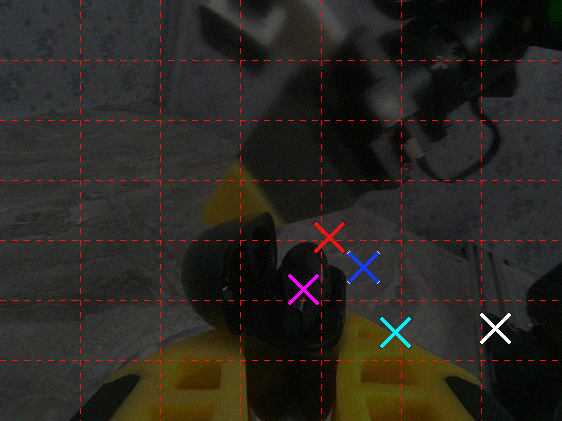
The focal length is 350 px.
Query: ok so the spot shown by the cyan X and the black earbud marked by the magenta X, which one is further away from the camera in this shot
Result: The spot shown by the cyan X.
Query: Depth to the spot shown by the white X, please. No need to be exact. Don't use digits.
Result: Seventeen inches.
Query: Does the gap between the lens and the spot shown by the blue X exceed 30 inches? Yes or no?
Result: No.
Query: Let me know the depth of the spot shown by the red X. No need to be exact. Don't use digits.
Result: Twenty inches.
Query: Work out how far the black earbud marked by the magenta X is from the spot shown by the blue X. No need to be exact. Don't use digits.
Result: Seventeen inches.
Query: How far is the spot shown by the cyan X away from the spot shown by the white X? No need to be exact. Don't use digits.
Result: Six inches.
